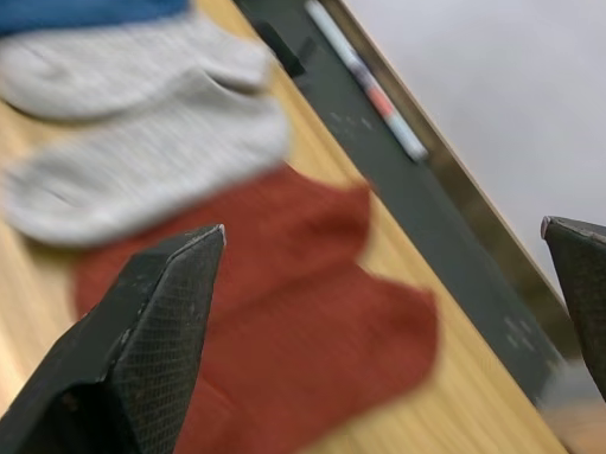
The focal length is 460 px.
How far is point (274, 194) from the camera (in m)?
0.336
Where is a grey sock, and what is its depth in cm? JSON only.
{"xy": [107, 183], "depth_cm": 28.8}
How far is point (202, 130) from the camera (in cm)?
33.8
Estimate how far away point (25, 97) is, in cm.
30.8
